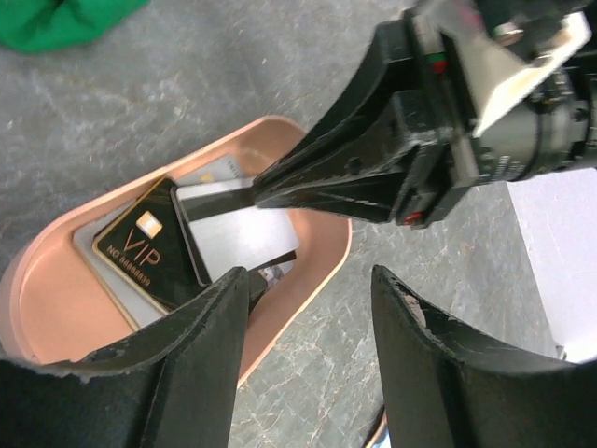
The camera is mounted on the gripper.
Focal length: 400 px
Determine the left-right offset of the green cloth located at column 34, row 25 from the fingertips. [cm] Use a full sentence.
Measured sideways from the fingers, the position of the green cloth located at column 34, row 25 is 12.2 cm left.
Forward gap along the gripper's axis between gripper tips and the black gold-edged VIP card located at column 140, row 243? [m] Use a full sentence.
Along the gripper's pointing direction, the black gold-edged VIP card located at column 140, row 243 lies ahead of the fingertips by 0.034 m.
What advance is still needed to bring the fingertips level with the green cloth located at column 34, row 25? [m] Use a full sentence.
The forward offset of the green cloth located at column 34, row 25 from the gripper's fingertips along the approach axis is 0.102 m.
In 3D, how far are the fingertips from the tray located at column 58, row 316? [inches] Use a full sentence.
Measured at the fingertips, my distance to the tray located at column 58, row 316 is 4.3 in.
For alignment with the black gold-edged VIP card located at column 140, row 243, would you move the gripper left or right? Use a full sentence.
Measured against the claw, the black gold-edged VIP card located at column 140, row 243 lies left.
